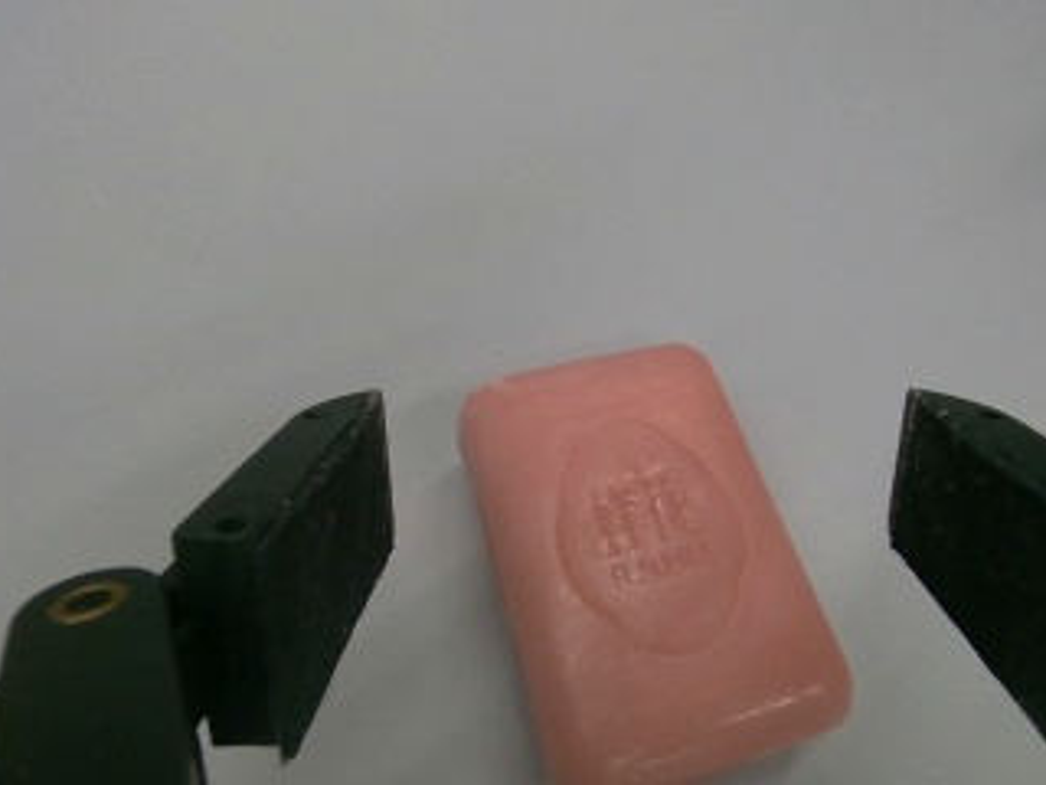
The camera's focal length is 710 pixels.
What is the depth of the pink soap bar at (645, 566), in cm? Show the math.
True span ≈ 5.2 cm
Opposite edges: (503, 605), (784, 529)
Span in the image = √((784 − 503)² + (605 − 529)²) = 291 px
Distance = focal length × true span / span in the image = 710 × 5.2 / 291 = 12.7 cm
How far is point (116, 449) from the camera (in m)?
0.152
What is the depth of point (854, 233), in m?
0.205
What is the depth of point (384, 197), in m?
0.195
